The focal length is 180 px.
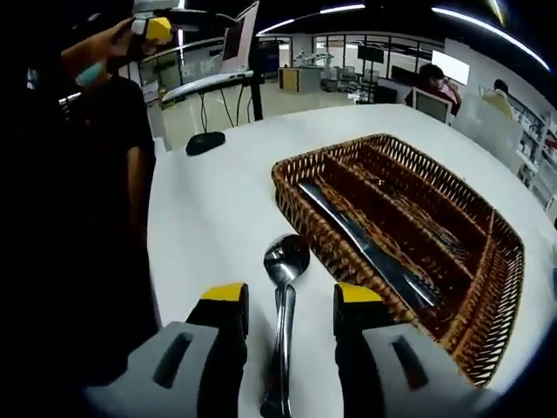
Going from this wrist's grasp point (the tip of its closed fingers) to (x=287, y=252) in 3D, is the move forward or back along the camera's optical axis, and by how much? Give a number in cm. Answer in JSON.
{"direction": "forward", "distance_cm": 4.8}

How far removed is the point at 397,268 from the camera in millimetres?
155

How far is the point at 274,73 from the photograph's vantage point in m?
5.701

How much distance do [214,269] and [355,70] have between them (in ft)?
22.210

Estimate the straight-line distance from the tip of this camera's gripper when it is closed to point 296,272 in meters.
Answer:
0.036

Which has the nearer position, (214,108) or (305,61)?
(214,108)

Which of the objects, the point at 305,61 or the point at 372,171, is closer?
the point at 372,171

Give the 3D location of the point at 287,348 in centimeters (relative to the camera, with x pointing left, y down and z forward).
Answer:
(0.1, 12.2, 11.8)

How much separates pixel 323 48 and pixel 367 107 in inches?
260.04

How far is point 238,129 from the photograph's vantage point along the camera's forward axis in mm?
465

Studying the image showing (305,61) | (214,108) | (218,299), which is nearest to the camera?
(218,299)

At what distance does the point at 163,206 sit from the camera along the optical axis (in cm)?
25.3

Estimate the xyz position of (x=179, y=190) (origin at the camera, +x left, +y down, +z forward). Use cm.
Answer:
(19.2, -2.3, 28.2)

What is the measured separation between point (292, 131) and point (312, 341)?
0.426 meters

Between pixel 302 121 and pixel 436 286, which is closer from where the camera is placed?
pixel 436 286

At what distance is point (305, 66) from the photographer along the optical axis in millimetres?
4406

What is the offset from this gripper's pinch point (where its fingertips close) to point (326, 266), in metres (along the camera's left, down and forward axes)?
(-0.026, 0.008, 0.044)

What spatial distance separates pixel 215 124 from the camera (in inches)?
119.16

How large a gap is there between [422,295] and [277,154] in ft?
1.061

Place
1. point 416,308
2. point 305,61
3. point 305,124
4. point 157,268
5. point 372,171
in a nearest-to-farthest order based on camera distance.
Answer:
point 416,308
point 157,268
point 372,171
point 305,124
point 305,61

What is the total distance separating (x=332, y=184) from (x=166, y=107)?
344.80 inches

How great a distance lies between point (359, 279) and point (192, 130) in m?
3.685

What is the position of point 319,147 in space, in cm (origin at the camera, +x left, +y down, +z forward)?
(-6.3, -11.4, 35.9)

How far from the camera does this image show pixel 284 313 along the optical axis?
0.467 ft

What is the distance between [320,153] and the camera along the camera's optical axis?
25.1 centimetres

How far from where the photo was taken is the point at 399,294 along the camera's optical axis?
0.136 m

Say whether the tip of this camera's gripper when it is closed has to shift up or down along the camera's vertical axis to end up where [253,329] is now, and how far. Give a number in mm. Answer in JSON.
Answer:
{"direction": "down", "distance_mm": 57}
